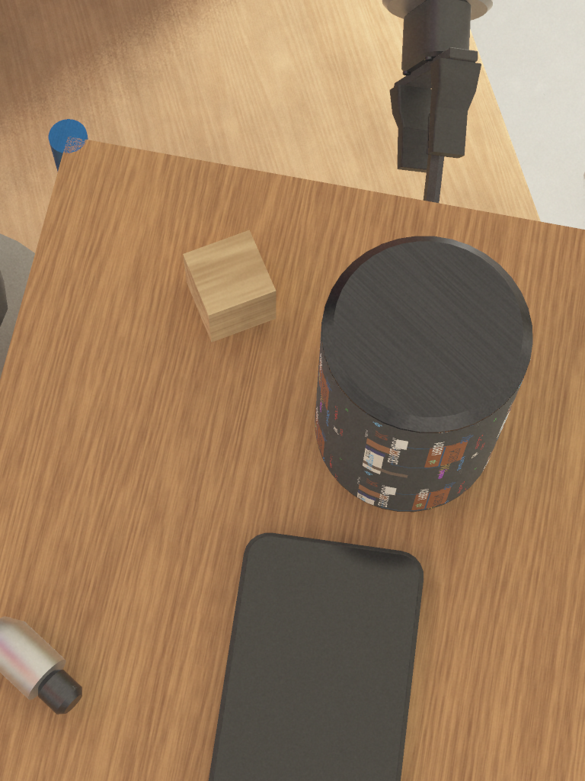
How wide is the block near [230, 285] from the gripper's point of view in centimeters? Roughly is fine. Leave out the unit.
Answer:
3
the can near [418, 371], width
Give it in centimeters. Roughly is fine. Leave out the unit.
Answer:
7
